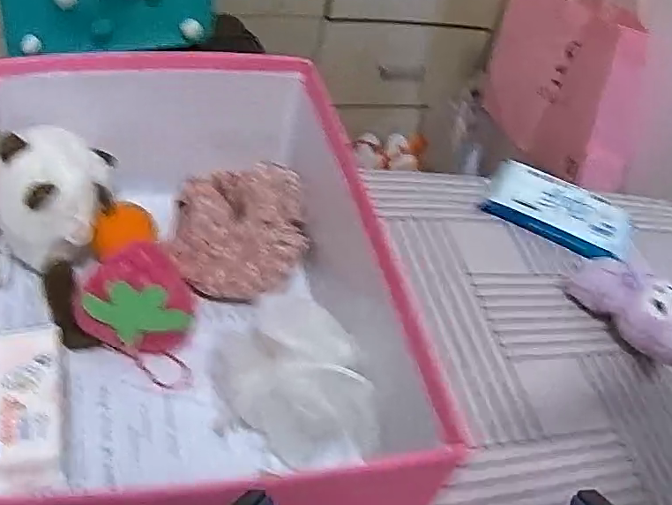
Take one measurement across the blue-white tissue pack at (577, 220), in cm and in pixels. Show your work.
Physical span ≈ 13.2 cm
Edge pixels: (490, 179), (633, 246)
Span in the image = sqrt((633 - 490)^2 + (246 - 179)^2) = 158 px
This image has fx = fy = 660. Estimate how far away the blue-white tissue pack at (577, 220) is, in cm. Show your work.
Distance from the camera = focal length * physical span / span in the image = 660 * 13.2 / 158 = 55.1 cm
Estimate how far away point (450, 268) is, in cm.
46.1
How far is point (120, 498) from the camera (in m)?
0.18
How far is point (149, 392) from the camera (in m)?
0.33
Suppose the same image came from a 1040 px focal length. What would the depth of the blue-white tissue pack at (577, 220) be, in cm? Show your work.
Distance from the camera = focal length * physical span / span in the image = 1040 * 13.2 / 158 = 86.9 cm
